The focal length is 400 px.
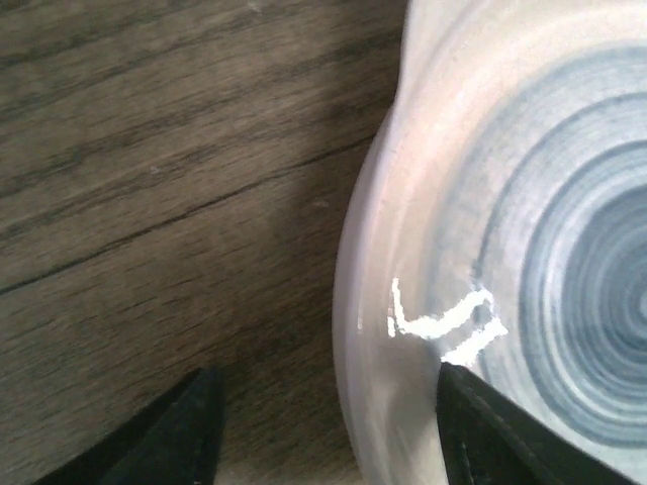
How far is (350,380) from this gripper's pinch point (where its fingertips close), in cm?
0.7

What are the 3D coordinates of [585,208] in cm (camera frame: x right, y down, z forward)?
(6.9, -1.0, 10.5)

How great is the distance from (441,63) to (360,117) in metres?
0.023

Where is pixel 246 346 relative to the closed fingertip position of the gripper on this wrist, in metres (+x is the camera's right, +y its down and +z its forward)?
(-0.021, -0.010, 0.004)

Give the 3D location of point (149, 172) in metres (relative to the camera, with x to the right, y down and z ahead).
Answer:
(-0.042, -0.018, 0.094)

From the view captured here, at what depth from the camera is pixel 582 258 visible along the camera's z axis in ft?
0.354

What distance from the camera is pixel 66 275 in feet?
0.298

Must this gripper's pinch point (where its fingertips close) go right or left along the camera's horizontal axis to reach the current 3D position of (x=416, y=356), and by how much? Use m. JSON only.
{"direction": "right", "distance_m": 0.021}

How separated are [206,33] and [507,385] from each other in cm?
11.8

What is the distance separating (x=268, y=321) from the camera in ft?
0.328

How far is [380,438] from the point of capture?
0.093 meters

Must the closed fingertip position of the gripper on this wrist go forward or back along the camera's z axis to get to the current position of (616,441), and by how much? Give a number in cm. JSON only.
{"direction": "forward", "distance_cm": 1.8}

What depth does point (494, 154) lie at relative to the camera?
0.098 meters

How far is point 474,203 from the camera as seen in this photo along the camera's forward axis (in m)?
0.098

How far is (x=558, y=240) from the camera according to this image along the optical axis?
0.104 m

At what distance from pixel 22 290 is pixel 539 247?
126 mm

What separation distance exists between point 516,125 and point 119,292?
0.105 meters

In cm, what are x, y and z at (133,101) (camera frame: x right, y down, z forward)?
(-4.6, -3.4, 9.3)

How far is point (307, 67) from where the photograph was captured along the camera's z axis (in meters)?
0.100

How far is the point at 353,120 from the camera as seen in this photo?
0.337 feet

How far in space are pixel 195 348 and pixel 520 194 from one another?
90 millimetres

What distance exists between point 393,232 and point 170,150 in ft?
0.186
